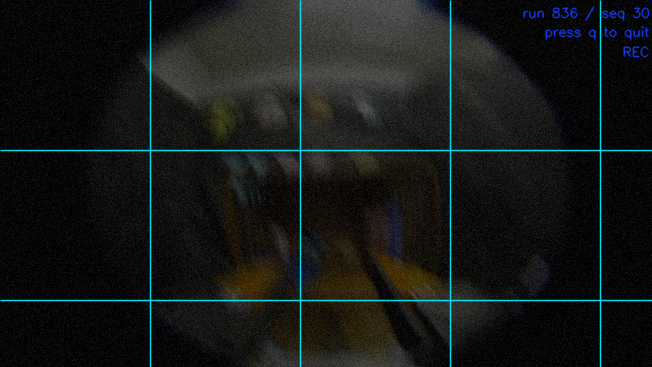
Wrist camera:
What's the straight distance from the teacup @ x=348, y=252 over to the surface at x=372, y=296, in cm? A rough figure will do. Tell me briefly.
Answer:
Estimated: 26 centimeters.
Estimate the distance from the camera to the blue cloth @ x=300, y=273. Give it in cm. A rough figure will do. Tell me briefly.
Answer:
Roughly 42 centimeters.
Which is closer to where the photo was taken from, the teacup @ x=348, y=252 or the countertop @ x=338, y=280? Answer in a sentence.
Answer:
The countertop is nearer the lens.
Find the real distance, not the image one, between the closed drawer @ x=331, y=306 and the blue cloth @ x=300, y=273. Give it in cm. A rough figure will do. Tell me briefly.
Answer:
About 14 centimeters, straight-line.
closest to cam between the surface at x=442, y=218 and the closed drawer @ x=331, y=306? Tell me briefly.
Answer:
the closed drawer @ x=331, y=306
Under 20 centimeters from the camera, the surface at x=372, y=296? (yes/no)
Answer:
no
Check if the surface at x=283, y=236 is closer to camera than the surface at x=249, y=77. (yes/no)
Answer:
yes
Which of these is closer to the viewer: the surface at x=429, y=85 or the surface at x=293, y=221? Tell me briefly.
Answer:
Going with the surface at x=293, y=221.
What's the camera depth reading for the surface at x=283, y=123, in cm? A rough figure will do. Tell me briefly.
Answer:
About 117 centimeters.
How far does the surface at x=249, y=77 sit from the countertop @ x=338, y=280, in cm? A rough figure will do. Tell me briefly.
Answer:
roughly 222 centimeters
